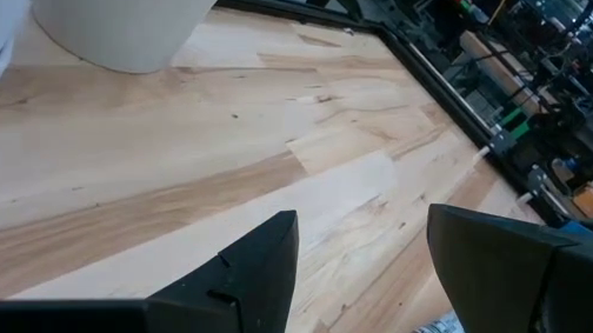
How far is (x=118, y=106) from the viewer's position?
0.800ft

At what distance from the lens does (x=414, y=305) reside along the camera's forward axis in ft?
0.93

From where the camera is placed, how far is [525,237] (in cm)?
6.5

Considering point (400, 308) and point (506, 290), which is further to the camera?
point (400, 308)

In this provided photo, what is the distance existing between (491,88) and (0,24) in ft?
4.89

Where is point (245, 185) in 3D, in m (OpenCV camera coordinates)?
(-0.034, 0.013, 0.263)

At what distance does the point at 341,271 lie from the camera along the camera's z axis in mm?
263

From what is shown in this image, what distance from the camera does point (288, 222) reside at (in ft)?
0.31

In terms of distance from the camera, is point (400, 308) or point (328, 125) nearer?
point (400, 308)

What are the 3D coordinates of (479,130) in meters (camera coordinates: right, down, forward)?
(0.303, -0.060, 0.606)

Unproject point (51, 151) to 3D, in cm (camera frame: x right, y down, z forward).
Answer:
(-12.2, -0.8, 19.9)

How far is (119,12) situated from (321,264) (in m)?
0.20

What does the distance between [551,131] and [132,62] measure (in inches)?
25.97

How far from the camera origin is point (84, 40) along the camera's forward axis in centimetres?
24.1

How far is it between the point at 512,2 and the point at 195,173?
3079 millimetres

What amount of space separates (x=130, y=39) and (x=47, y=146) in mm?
84

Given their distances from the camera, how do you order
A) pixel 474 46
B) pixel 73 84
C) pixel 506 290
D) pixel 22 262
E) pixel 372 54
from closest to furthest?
pixel 506 290 < pixel 22 262 < pixel 73 84 < pixel 372 54 < pixel 474 46

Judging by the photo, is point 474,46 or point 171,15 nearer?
point 171,15

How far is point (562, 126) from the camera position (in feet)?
2.03

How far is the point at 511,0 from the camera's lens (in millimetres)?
2585

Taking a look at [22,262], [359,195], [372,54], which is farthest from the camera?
[372,54]

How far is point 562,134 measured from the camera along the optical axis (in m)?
0.61

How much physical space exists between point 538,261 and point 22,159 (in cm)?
21.2
